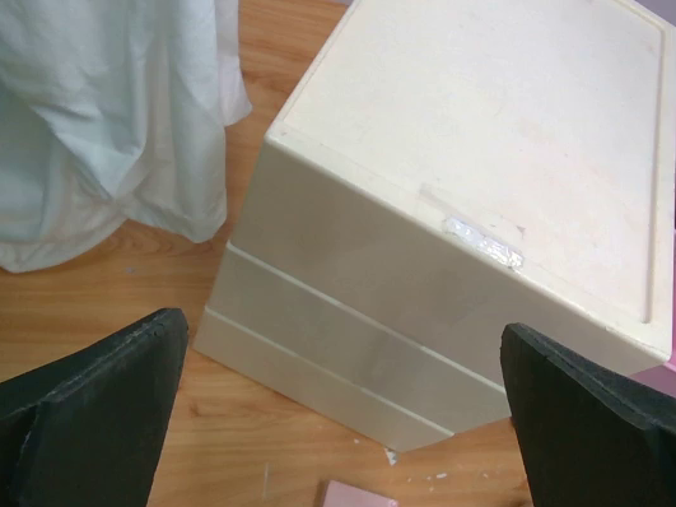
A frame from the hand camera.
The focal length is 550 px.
Between the cream chest located at (457, 177) and the surface at (71, 473), the distance is six inches.
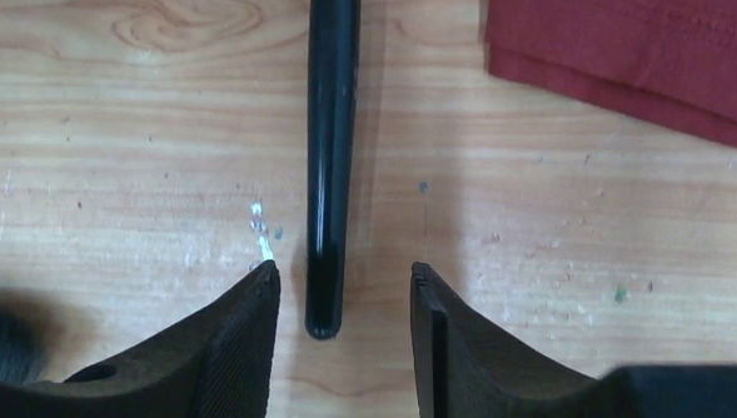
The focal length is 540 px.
Between the surface at (705, 227) and the black pencil located at (333, 98), the distance is five inches.
